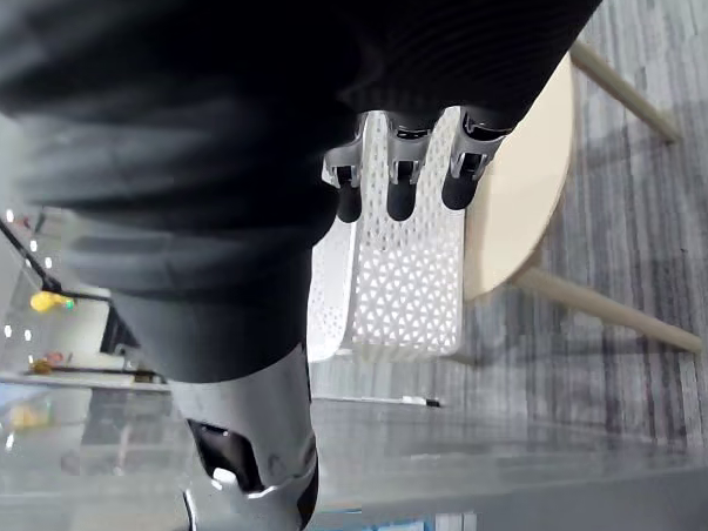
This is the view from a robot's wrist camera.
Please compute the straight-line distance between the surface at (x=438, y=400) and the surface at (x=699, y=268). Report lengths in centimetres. 60.3 cm.
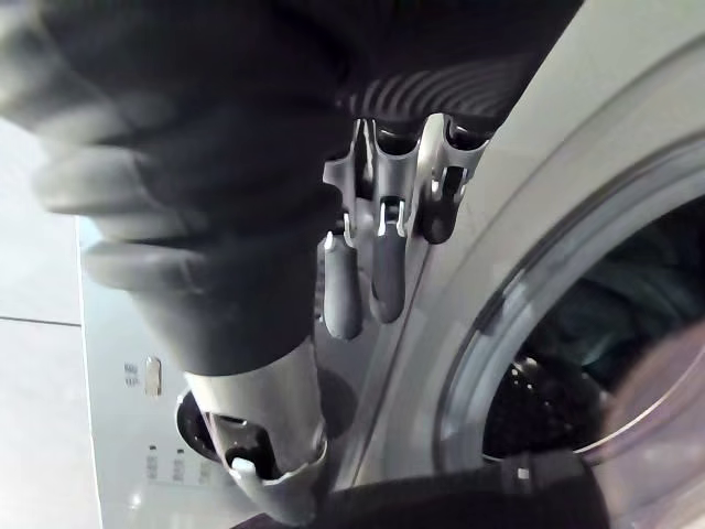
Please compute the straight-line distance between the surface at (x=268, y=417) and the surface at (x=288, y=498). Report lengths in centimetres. 2.7 cm.
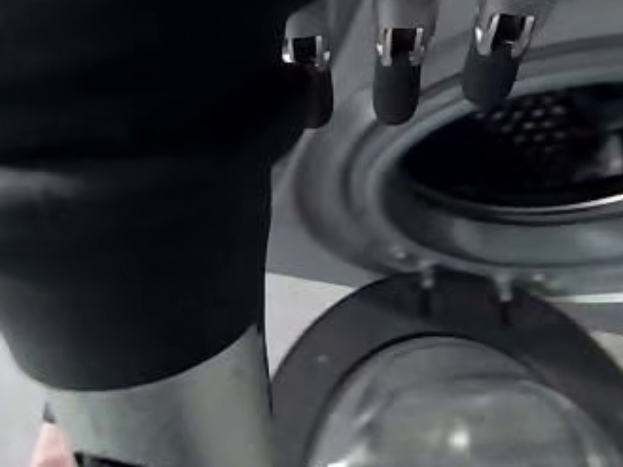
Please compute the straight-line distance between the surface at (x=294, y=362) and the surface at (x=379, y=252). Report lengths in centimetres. 12.8 cm.
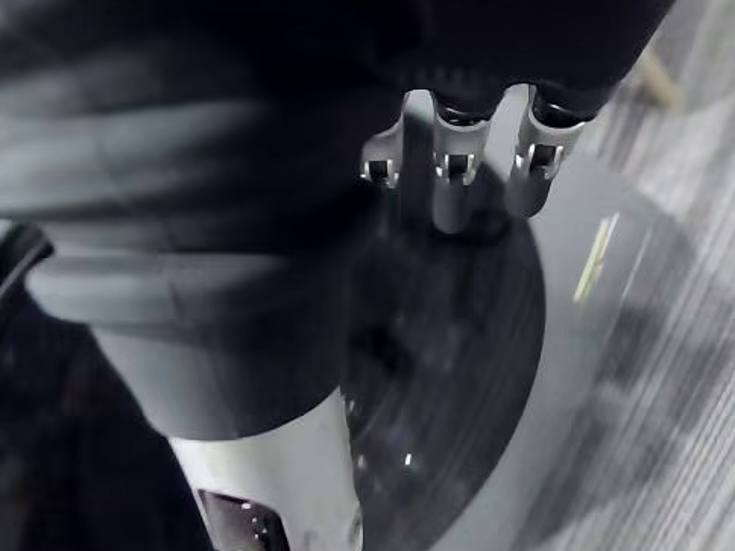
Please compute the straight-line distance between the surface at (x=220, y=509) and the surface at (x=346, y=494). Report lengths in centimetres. 2.0 cm.
